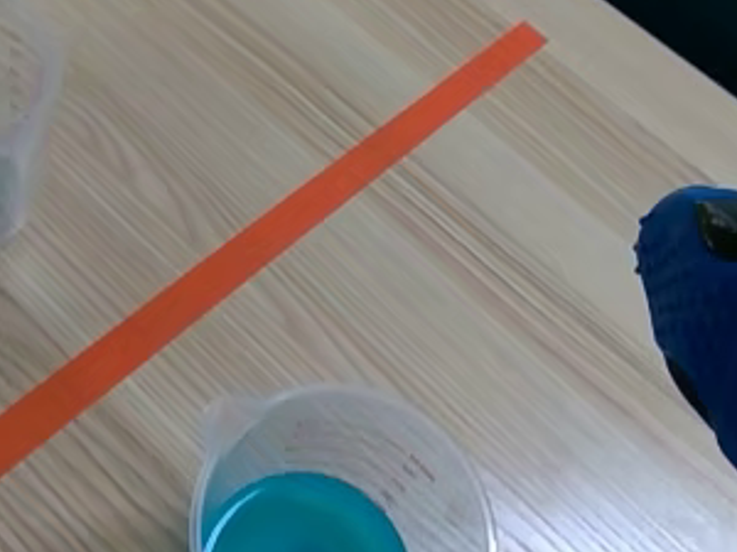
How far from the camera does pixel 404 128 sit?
50.6 cm

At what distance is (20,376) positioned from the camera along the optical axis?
382mm

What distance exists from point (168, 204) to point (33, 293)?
0.245ft

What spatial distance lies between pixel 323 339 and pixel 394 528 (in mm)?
103

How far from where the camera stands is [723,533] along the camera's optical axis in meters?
0.431

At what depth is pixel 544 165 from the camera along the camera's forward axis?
519mm

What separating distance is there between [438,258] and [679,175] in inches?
6.60

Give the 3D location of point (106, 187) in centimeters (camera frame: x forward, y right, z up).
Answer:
(43.7, -12.0, 4.1)

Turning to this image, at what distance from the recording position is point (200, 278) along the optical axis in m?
0.425

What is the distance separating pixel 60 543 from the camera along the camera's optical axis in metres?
0.353

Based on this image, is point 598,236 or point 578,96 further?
point 578,96

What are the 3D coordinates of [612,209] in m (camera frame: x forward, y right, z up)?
(0.516, 0.130, 0.036)

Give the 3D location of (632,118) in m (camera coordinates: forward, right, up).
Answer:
(0.556, 0.153, 0.092)

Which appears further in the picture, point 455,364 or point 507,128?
point 507,128

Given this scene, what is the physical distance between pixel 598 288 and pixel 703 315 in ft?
1.271

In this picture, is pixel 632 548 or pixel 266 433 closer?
pixel 266 433

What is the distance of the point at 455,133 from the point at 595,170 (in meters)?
0.081

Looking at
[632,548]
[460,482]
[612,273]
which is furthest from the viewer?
[612,273]

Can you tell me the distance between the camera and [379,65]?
0.526m

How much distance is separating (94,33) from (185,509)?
25.2 cm

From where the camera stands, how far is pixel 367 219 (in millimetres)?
467

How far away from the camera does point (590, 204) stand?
512 mm

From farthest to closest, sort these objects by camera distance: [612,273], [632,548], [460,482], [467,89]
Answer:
[467,89], [612,273], [632,548], [460,482]
